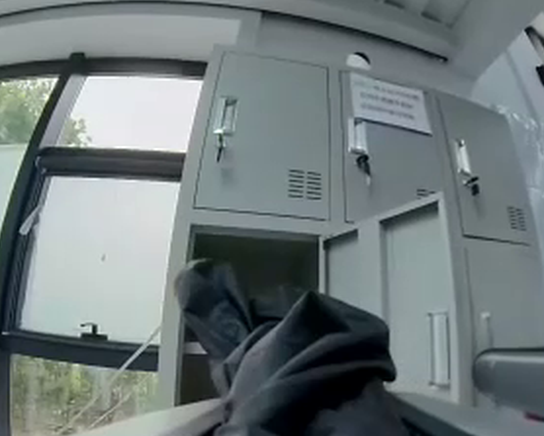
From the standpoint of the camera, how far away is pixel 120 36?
1381 millimetres

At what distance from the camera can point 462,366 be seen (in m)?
0.26

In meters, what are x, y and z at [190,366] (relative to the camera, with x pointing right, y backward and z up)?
(-0.152, -0.494, -0.269)

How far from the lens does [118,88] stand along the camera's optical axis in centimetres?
151.5

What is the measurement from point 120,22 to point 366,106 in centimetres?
139.5

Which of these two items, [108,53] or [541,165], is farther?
[108,53]

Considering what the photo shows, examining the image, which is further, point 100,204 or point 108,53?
point 108,53

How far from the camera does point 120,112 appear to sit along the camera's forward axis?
1460 millimetres

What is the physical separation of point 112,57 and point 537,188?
210.1cm

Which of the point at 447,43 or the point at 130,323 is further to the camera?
the point at 447,43

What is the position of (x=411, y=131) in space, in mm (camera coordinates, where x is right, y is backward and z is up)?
(333, -655, 212)

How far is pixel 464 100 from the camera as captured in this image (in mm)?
733

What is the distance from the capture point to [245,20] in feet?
4.30

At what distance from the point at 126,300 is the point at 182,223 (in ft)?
2.62

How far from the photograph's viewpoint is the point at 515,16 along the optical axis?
100.3 cm

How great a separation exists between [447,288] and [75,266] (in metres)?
1.33

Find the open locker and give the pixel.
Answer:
(255, 307)

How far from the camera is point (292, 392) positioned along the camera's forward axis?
0.268 ft
